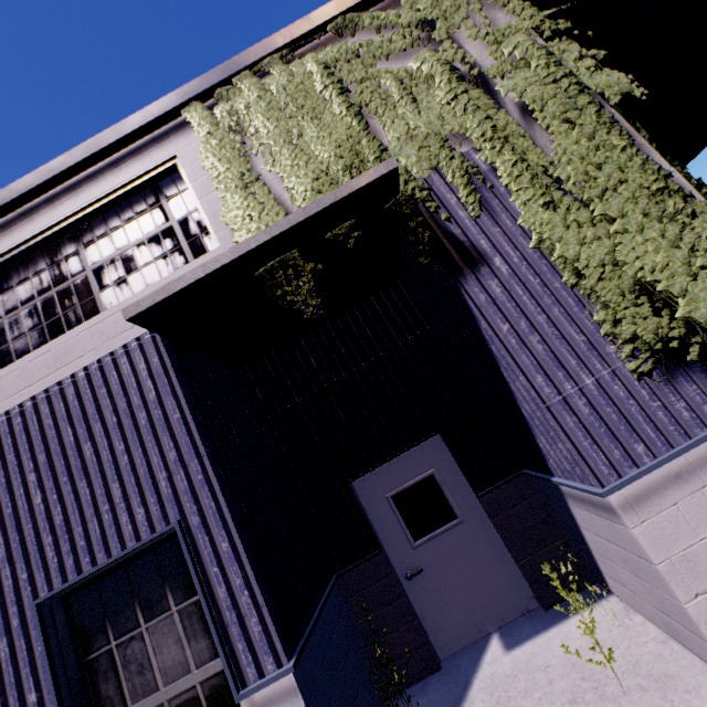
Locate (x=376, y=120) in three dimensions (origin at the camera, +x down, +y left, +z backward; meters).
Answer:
(-2.71, -0.26, -4.12)

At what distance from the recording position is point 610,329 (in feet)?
10.5

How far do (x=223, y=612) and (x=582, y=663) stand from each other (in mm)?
3497

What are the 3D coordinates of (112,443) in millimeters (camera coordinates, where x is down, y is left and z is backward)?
(927, 2485, -3639)

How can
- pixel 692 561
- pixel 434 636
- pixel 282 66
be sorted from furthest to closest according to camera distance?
pixel 434 636
pixel 282 66
pixel 692 561

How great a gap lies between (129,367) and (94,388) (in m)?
0.44

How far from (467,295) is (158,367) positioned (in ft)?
10.8

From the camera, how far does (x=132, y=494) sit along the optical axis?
137 inches

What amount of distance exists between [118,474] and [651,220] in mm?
5538

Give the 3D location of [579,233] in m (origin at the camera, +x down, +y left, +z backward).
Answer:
(-1.12, -2.12, -3.31)

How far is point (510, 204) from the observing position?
3.65m

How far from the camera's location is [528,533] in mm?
4688

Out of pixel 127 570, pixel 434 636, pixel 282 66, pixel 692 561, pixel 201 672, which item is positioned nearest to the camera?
pixel 692 561

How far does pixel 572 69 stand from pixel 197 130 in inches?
166

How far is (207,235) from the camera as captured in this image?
4.25 metres

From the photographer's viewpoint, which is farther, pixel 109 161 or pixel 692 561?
pixel 109 161

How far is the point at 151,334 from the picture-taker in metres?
3.87

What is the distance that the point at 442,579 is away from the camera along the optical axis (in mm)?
4848

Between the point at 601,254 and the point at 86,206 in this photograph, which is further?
the point at 86,206

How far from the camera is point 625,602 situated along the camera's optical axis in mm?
3867

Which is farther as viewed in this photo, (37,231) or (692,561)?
(37,231)

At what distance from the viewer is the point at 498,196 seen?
145 inches

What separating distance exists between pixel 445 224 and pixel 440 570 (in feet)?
14.8
